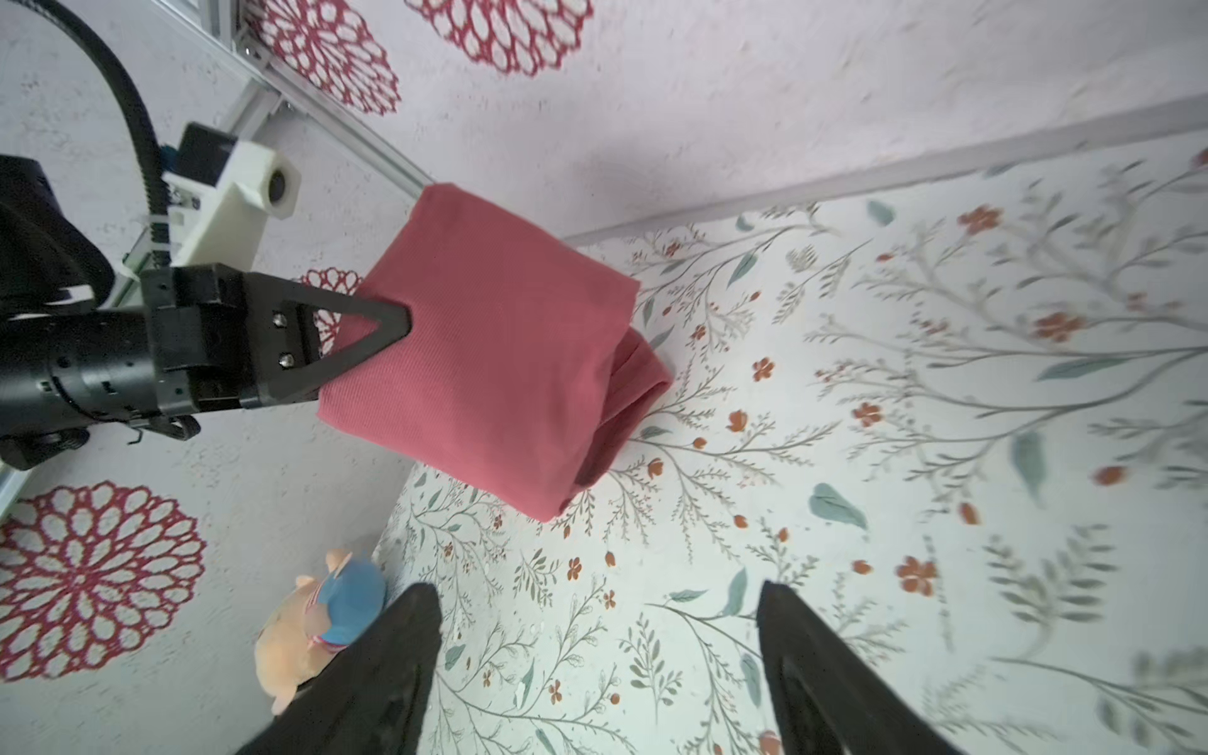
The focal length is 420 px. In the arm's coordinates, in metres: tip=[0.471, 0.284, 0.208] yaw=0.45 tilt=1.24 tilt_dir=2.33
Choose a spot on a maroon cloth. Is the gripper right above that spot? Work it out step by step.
Maroon cloth: pixel (518, 386)
Spot straight below the gripper: (860, 674)
Gap right in the image: about -0.108 m
Gap up in the image: about 0.134 m
Image right, in the arm's axes = (cos(yaw), sin(yaw)) = (cos(0.45), sin(0.45)) = (0.900, 0.435)
Image up, in the arm's axes = (-sin(yaw), cos(yaw)) = (-0.435, 0.900)
Move = gap right * image right + gap up * image up = -0.108 * (0.900, 0.435) + 0.134 * (-0.435, 0.900) = (-0.155, 0.074) m
New position = tip + move = (0.471, 0.284) + (-0.155, 0.074) = (0.316, 0.358) m
Distance to move = sqrt((-0.155)^2 + 0.074^2) = 0.172 m
Lined up (within 0.02 m)? 0.172 >= 0.02, so no
